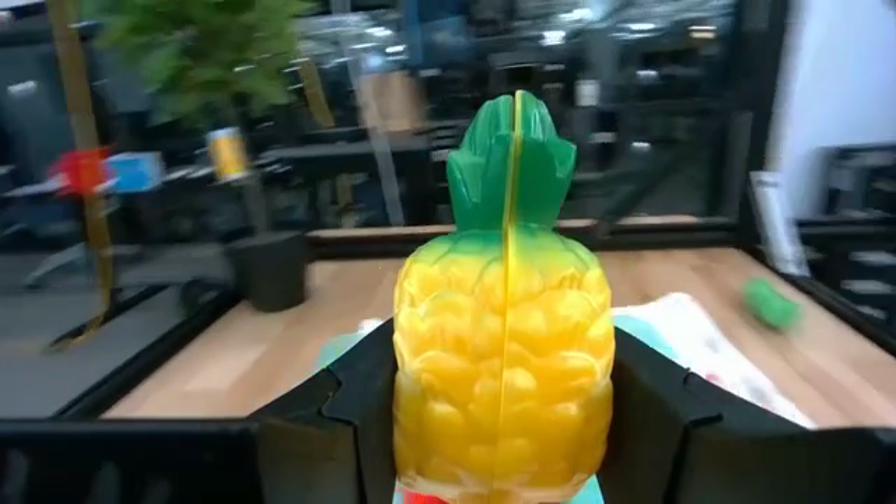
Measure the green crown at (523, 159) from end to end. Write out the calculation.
Real span ≈ 2.4 cm
Edge pixels: (446, 163), (574, 158)
Apparent span = √((574 − 446)² + (163 − 158)²) = 128 px
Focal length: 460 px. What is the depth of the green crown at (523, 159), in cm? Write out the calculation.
Distance from the camera = focal length × real span ÷ apparent span = 460 × 2.4 ÷ 128 = 8.6 cm
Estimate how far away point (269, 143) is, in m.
1.191
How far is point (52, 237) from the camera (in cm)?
331.7
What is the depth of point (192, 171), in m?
2.056
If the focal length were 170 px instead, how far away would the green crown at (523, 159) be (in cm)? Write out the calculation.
Distance from the camera = focal length × real span ÷ apparent span = 170 × 2.4 ÷ 128 = 3.2 cm
